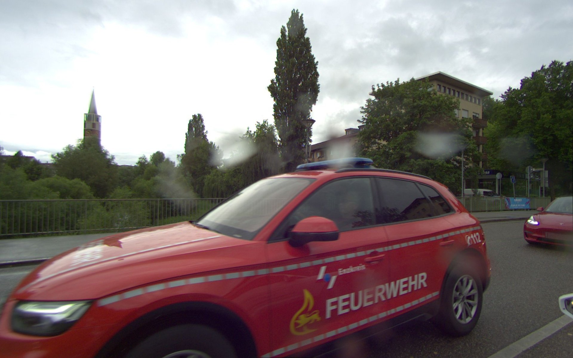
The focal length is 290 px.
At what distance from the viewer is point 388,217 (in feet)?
9.44

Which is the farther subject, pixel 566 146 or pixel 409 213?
pixel 566 146

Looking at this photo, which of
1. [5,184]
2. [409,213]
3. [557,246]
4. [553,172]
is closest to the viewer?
[409,213]

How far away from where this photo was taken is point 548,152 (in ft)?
122

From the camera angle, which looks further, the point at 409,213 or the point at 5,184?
the point at 5,184

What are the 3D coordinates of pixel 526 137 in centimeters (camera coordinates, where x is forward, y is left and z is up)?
(3156, -2556, 456)

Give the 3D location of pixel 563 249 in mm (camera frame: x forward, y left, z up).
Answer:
(7480, -7001, -1682)

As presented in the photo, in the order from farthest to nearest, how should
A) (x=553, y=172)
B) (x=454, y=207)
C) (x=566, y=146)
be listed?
1. (x=553, y=172)
2. (x=566, y=146)
3. (x=454, y=207)

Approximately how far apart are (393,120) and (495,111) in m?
11.9

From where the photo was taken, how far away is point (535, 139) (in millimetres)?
31589

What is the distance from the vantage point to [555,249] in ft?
25.2

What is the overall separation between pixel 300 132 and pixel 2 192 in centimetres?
4106

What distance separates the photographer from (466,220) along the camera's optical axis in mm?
3207

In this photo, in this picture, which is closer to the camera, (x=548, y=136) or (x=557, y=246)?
(x=557, y=246)

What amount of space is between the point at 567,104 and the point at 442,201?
39.7 m

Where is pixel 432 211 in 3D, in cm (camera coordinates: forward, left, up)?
(290, -142, -29)

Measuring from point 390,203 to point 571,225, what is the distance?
762cm

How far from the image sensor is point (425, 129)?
1343 inches

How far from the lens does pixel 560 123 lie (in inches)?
1190

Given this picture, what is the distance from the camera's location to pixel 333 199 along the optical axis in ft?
7.96

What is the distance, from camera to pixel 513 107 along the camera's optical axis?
114ft

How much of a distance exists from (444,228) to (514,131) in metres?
39.5

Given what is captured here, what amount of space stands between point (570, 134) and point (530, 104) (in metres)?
6.66
